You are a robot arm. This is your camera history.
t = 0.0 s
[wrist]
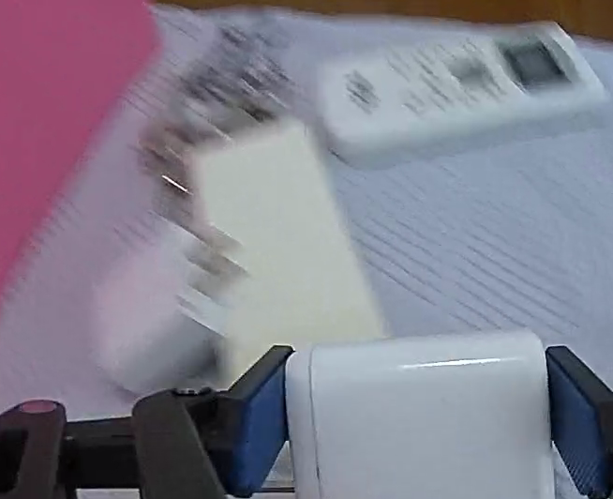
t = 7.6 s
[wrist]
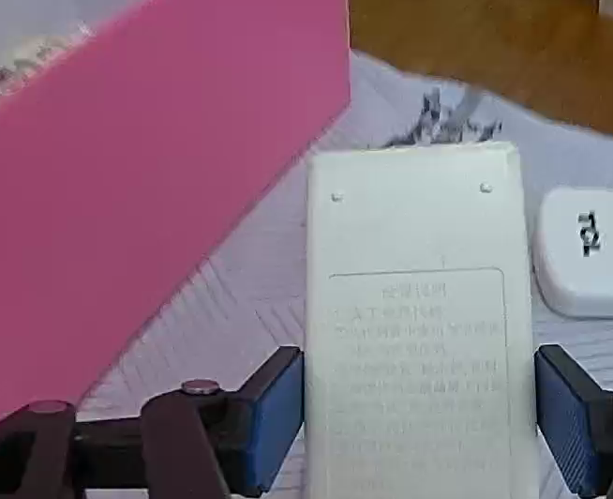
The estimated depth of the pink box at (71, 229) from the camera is 20 cm.
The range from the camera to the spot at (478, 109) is 32 cm.
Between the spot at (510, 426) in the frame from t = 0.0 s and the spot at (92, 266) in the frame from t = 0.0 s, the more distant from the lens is the spot at (92, 266) in the frame from t = 0.0 s.
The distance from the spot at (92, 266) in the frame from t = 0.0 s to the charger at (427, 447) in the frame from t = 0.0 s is 19 cm.
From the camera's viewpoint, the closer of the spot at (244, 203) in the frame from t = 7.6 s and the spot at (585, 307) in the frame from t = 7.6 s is the spot at (585, 307) in the frame from t = 7.6 s.
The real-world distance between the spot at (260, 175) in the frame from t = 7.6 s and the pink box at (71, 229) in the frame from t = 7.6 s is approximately 10 cm.
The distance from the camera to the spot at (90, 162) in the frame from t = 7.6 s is 20 cm.
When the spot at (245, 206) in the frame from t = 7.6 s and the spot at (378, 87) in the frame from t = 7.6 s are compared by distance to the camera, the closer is the spot at (245, 206) in the frame from t = 7.6 s.
